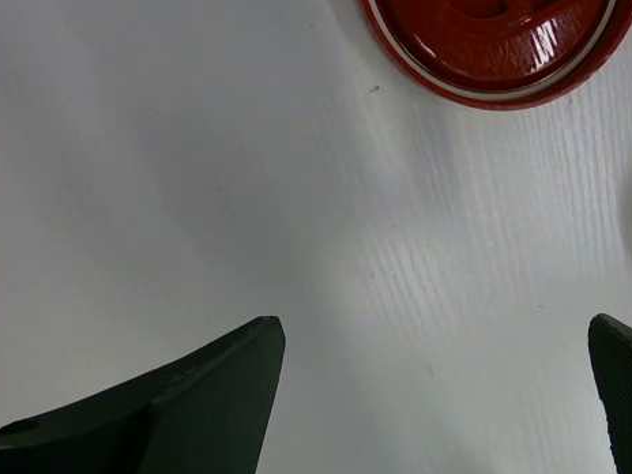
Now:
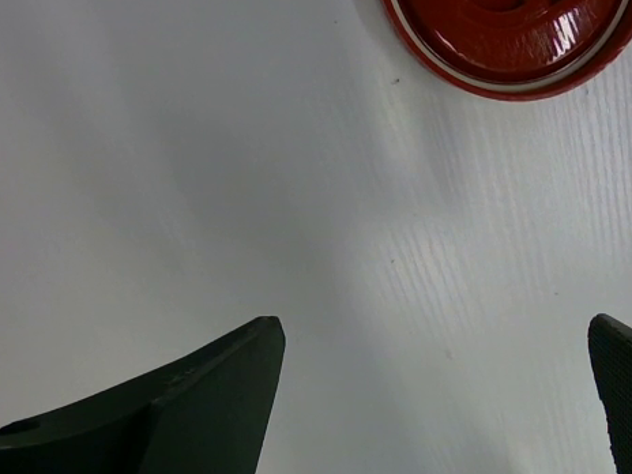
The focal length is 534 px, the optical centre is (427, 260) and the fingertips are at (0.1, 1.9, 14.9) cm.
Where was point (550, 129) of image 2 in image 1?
[534, 139]
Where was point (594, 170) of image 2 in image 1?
[578, 181]
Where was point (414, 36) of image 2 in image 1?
[394, 41]
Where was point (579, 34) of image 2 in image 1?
[563, 43]
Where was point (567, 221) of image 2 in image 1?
[550, 232]
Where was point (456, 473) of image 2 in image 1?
out of view
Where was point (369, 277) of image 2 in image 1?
[348, 290]
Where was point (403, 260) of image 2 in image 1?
[383, 273]
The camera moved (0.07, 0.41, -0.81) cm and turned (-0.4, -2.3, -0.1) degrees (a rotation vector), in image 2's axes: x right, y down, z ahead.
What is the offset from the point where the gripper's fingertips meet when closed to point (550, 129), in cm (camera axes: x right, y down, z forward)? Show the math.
In image 1: (534, 139)
Lens distortion: small
Without the rotation = (534, 139) rotated by (0.4, 2.3, 0.1) degrees = (557, 134)
Disparity in x = 557 − 550 = 7 px, too small to triangulate
Depth by eye ≈ 24.5 cm
Right of the camera = (x − centre x) × depth / focal length = (550 − 427) × 24.5 / 534 = 5.6 cm
Down from the camera = (y − centre y) × depth / focal length = (129 − 260) × 24.5 / 534 = -6.0 cm
From the fingertips = (right, down, depth) − fingertips = (5.6, -6.0, 24.5) − (0.1, 1.9, 14.9) = (5.5, -7.9, 9.6) cm
Between the fingers? no
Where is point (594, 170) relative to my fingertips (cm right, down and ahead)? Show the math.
In image 1: (578, 181)
Lens distortion: small
Without the rotation = (578, 181) rotated by (0.4, 2.3, 0.1) degrees = (602, 176)
Disparity in x = 602 − 594 = 8 px, too small to triangulate
Depth by eye ≈ 25.5 cm
Right of the camera = (x − centre x) × depth / focal length = (594 − 427) × 25.5 / 534 = 8.0 cm
Down from the camera = (y − centre y) × depth / focal length = (170 − 260) × 25.5 / 534 = -4.3 cm
From the fingertips = (right, down, depth) − fingertips = (8.0, -4.3, 25.5) − (0.1, 1.9, 14.9) = (7.9, -6.2, 10.6) cm
Between the fingers? no
